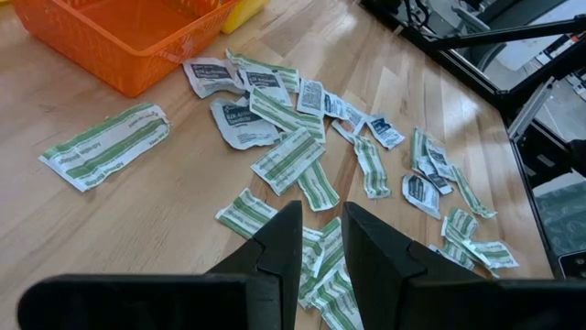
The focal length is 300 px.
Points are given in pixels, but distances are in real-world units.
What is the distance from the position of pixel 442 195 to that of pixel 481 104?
1.341 feet

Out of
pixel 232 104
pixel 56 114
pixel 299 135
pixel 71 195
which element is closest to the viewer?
pixel 71 195

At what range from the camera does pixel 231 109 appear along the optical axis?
270mm

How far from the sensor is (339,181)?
0.954ft

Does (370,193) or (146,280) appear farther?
(370,193)

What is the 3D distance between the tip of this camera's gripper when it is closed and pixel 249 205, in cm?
12.5

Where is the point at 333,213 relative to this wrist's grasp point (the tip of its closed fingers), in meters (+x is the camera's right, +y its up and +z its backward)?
(0.024, -0.021, -0.153)

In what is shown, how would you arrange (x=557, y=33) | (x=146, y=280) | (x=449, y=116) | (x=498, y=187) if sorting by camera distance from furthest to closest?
1. (x=557, y=33)
2. (x=449, y=116)
3. (x=498, y=187)
4. (x=146, y=280)

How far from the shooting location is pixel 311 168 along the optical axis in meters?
0.280

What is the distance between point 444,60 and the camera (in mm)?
661

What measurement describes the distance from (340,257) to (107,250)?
0.528 feet

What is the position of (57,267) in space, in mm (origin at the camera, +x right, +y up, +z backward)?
(-123, -52, -152)

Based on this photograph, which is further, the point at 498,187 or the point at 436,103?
the point at 436,103

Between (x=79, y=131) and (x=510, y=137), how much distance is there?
0.731 metres

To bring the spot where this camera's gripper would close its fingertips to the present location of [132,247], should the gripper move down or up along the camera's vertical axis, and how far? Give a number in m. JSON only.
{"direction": "down", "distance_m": 0.028}

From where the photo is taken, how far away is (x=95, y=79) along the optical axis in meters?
0.223

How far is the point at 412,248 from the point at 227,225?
0.526 feet

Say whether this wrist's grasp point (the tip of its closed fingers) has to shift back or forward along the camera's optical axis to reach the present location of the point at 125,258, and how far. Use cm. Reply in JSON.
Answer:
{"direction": "forward", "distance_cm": 5.9}

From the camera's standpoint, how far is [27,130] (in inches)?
7.11

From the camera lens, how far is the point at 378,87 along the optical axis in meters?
0.450

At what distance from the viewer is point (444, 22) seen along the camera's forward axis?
66.2cm

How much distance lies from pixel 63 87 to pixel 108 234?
11.6cm

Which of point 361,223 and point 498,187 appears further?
point 498,187

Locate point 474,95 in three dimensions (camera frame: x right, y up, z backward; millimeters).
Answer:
(407, 162, -665)

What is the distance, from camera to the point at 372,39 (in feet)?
1.808

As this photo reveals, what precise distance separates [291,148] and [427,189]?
18.2 cm

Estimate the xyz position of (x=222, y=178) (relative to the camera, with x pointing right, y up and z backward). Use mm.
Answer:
(-55, -8, -229)
